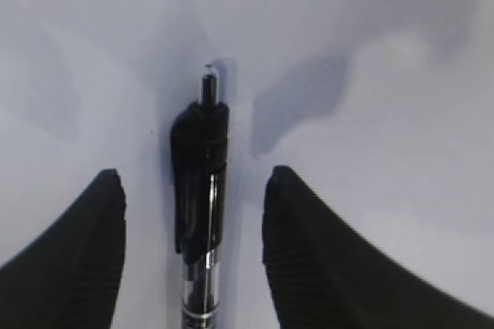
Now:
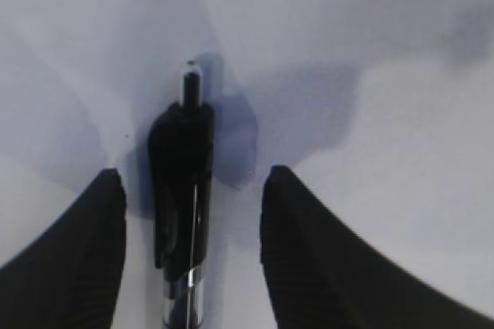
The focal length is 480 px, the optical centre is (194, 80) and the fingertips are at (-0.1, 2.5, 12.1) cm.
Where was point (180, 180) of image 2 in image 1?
[198, 171]
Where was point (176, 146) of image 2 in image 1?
[196, 139]
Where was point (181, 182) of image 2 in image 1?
[199, 173]
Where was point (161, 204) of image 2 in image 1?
[181, 193]
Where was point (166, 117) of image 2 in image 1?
[186, 115]
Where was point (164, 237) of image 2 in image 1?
[183, 224]
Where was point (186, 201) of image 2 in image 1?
[203, 190]
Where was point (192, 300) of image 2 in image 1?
[209, 281]
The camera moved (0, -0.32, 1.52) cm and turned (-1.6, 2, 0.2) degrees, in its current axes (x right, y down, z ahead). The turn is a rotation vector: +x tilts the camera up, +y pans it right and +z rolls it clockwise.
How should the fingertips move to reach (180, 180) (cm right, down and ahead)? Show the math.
Same point in image 1: (198, 171)
Lens distortion: small
Corrected for the turn = (198, 171) rotated by (1.6, -2, -0.2) degrees = (182, 157)
Disparity in y = 157 − 180 = -23 px
Pixels from centre = 157 − 80 = 77 px
Depth = (focal length × move down − pixels from centre × move ahead) ÷ disparity = (480 × (-0.32) − 77 × 1.52) ÷ (-23) = (-153.6 − 117.04) ÷ (-23) = -270.64 ÷ (-23) = 11.8 cm
Right of the camera = (x − centre x) × depth ÷ focal length = (180 − 194) × 11.8 ÷ 480 = -0.3 cm
Down from the camera = (y − centre y) × depth ÷ focal length = (180 − 80) × 11.8 ÷ 480 = 2.5 cm
Offset = (right, down, depth) − fingertips = (-0.3, 2.5, 11.8) − (-0.1, 2.5, 12.1) = (-0.2, 0.0, -0.3) cm
Between the fingers? yes
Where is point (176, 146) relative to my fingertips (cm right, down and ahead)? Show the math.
Same point in image 1: (196, 139)
Lens distortion: small
Corrected for the turn = (196, 139) rotated by (1.6, -2, -0.2) degrees = (179, 125)
Disparity in y = 125 − 146 = -21 px
Pixels from centre = 125 − 80 = 45 px
Depth = (focal length × move down − pixels from centre × move ahead) ÷ disparity = (480 × (-0.32) − 45 × 1.52) ÷ (-21) = (-153.6 − 68.4) ÷ (-21) = -222 ÷ (-21) = 10.6 cm
Right of the camera = (x − centre x) × depth ÷ focal length = (176 − 194) × 10.6 ÷ 480 = -0.4 cm
Down from the camera = (y − centre y) × depth ÷ focal length = (146 − 80) × 10.6 ÷ 480 = 1.5 cm
Offset = (right, down, depth) − fingertips = (-0.4, 1.5, 10.6) − (-0.1, 2.5, 12.1) = (-0.3, -1.0, -1.5) cm
Between the fingers? maybe
